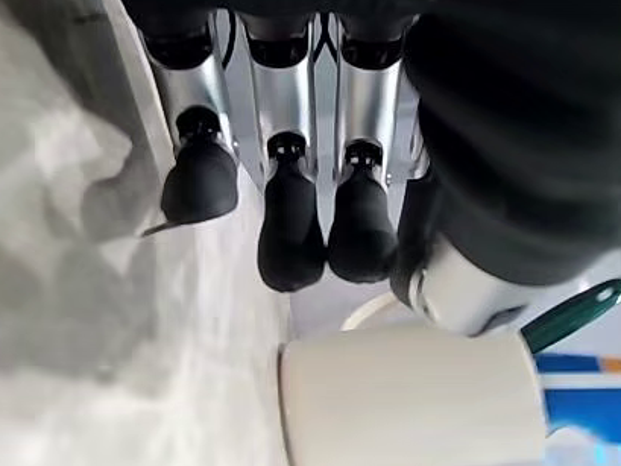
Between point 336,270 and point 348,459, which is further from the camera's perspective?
point 348,459

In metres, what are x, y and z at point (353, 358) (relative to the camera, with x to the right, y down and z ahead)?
(0.024, 0.075, 0.277)

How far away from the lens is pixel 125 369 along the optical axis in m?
0.10

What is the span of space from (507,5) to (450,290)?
0.07 m

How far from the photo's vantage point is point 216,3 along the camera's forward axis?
0.09 m

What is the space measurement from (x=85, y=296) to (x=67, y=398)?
0.02 m

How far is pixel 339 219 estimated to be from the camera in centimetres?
13.1

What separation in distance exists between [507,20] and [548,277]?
51 mm

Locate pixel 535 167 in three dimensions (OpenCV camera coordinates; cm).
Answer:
(3.1, -0.9, 6.3)

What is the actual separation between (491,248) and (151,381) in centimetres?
8.2

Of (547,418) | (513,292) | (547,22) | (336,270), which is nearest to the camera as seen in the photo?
(547,22)

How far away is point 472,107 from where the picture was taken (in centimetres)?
6.3

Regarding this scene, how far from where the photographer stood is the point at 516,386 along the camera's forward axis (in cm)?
25.5

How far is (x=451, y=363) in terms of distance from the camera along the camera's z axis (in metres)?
0.27

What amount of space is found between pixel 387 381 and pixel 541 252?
20.6 centimetres

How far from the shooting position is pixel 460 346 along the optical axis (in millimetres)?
270

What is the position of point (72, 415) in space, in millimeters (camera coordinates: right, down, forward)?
(-39, 30, 80)

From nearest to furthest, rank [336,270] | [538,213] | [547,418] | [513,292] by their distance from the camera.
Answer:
[538,213], [513,292], [336,270], [547,418]

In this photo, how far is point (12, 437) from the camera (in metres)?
0.07

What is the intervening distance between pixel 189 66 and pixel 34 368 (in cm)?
7.7

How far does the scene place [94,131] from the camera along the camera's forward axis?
0.354 ft

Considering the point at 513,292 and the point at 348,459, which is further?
the point at 348,459
